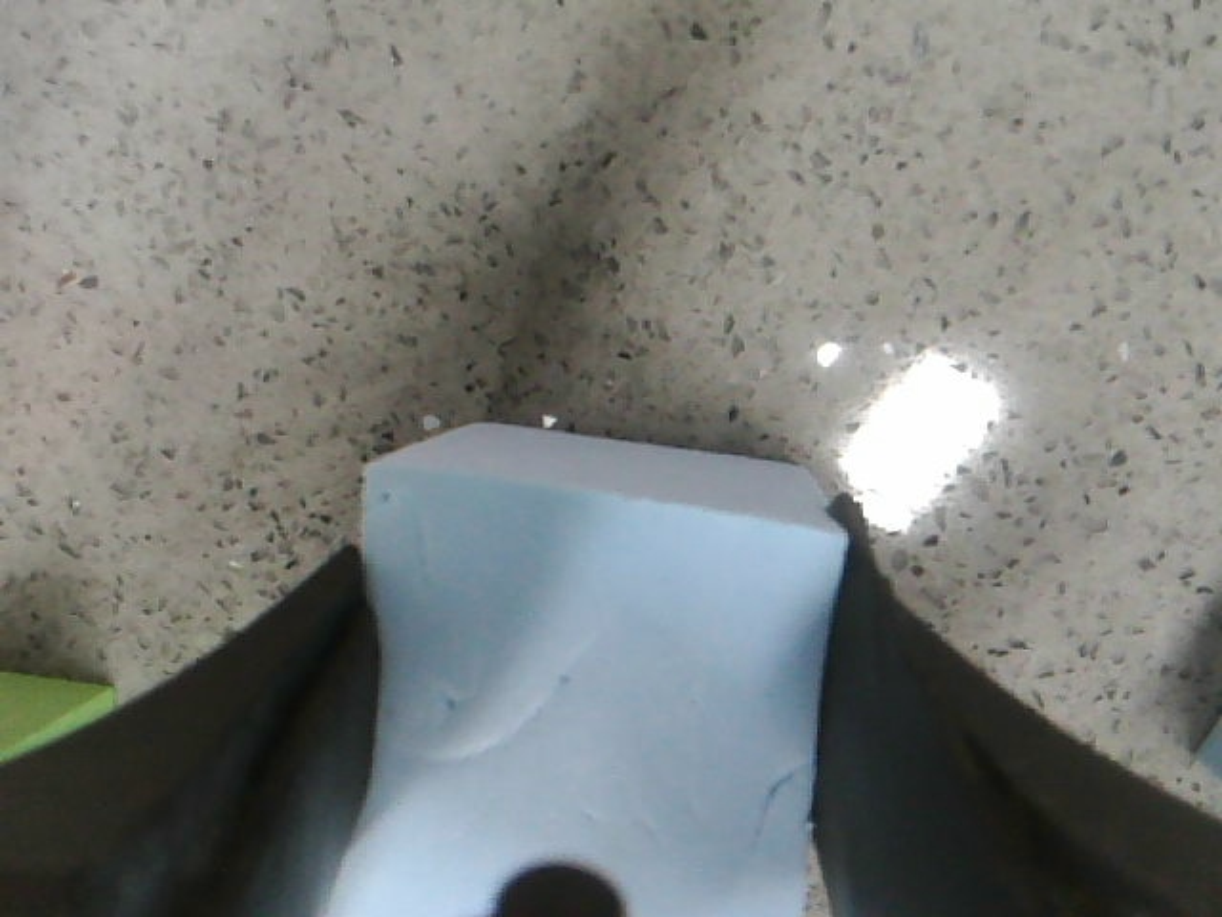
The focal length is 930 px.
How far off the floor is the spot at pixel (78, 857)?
11.2 centimetres.

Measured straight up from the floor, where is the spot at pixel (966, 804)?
9.0 centimetres.

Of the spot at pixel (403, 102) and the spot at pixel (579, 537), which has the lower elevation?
The spot at pixel (403, 102).

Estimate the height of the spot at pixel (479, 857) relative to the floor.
6.2 centimetres.

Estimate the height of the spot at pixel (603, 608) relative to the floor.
6.2 centimetres.

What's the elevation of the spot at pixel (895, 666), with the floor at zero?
7.5 centimetres.

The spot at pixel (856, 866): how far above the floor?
7.2 centimetres.

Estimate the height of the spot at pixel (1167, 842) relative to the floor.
10.0 centimetres.

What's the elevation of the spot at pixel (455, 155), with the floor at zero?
0.0 centimetres.

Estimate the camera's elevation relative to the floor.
16.7 centimetres.

